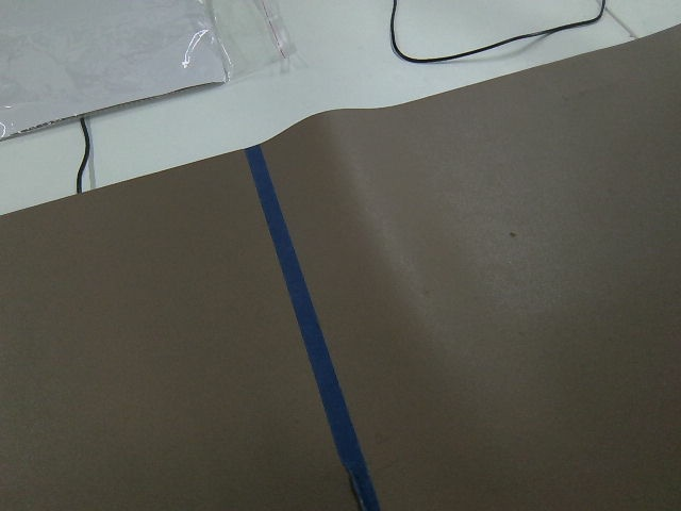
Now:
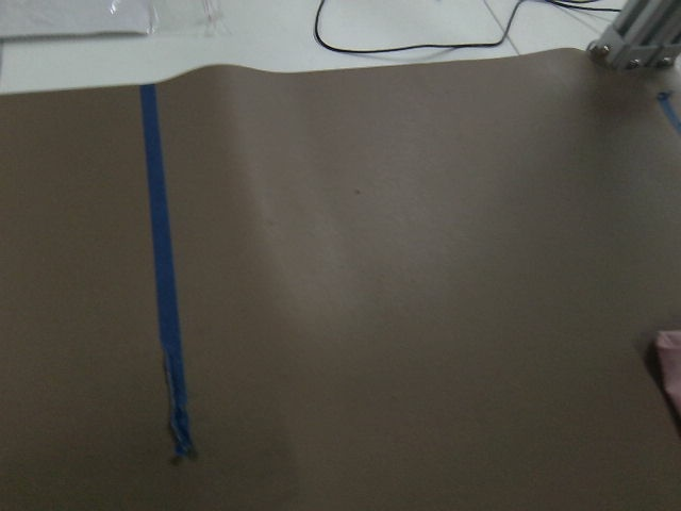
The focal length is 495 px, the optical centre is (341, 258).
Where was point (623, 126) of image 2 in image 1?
out of view
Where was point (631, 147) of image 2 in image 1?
out of view
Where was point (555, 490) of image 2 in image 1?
out of view
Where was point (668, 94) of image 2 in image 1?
out of view
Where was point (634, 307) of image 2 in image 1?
out of view
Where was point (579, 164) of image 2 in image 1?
out of view
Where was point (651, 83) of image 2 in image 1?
out of view
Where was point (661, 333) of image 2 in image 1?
out of view
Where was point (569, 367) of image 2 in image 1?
out of view
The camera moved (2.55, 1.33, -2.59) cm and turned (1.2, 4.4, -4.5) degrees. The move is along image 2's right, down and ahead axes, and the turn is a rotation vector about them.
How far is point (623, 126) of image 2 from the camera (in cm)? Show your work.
Same point in image 1: out of view, so can't triangulate
Depth by eye ≈ 36.5 cm
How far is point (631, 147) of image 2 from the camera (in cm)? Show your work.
Same point in image 1: out of view, so can't triangulate
Depth by eye ≈ 35.4 cm
